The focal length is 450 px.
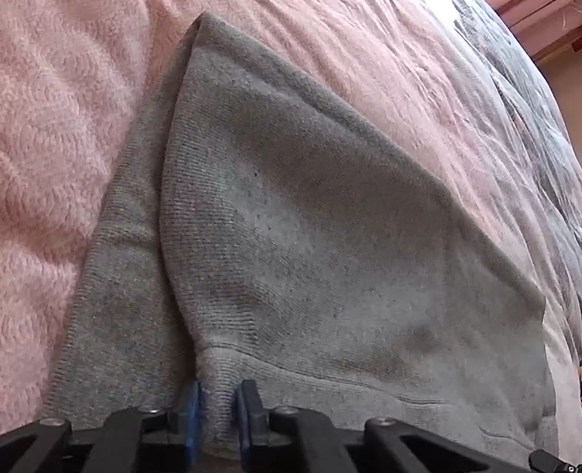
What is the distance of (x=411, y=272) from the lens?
0.836 ft

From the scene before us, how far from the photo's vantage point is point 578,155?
1.668 metres

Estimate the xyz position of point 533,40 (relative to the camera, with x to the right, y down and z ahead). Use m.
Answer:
(1.068, -0.859, 1.593)

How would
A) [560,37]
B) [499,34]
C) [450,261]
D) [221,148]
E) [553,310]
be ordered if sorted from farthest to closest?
[560,37]
[499,34]
[553,310]
[450,261]
[221,148]

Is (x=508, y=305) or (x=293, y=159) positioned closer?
(x=293, y=159)

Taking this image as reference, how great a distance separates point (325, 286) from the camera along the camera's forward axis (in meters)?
0.206

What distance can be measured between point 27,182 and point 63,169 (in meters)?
0.017

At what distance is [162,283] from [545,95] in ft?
3.981

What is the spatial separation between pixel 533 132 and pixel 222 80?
2.497 feet

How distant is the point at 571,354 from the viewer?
53.7 centimetres

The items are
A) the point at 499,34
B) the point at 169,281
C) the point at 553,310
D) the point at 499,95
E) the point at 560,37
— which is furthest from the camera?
the point at 560,37

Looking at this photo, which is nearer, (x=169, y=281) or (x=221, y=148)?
(x=169, y=281)

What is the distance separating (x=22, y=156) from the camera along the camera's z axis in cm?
14.2

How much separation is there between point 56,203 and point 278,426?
113 millimetres

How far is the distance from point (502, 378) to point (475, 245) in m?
0.105

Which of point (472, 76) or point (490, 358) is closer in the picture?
point (490, 358)

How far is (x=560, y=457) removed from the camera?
361 millimetres

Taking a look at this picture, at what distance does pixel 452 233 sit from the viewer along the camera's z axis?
0.288 metres

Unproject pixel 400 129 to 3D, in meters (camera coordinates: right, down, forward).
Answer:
(0.084, -0.081, 0.328)

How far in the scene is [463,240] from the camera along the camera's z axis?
0.298 metres

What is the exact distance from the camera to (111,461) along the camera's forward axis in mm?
69

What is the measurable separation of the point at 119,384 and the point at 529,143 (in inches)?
31.12

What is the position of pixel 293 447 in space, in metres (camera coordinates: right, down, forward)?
(0.002, 0.045, 0.089)
